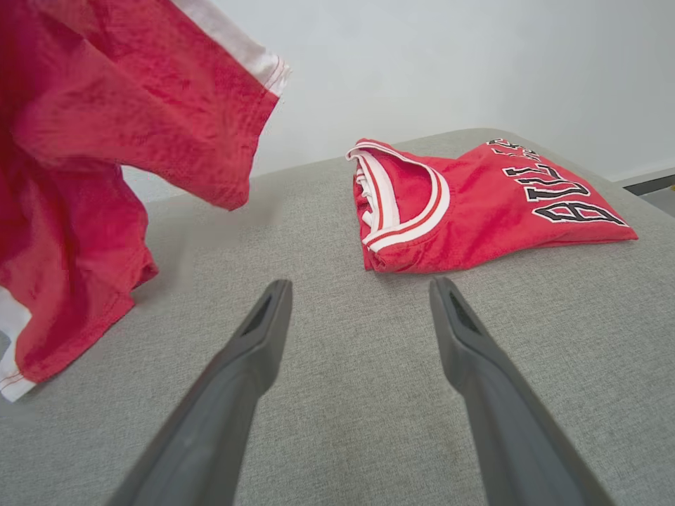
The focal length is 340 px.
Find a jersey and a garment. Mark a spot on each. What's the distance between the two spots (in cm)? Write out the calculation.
Jersey: pixel (484, 204), depth ~ 27.0 cm
Garment: pixel (63, 140), depth ~ 21.2 cm
Difference in the image plane ~ 28.9 cm
Depth difference = 27.0 - 21.2 = 5.8 cm
Straight-line distance = sqrt(difference in the image plane**2 + depth difference**2) = sqrt(28.9**2 + 5.8**2) = 29.5 cm
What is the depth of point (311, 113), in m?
0.62
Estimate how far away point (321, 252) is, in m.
0.29
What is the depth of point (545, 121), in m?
0.73
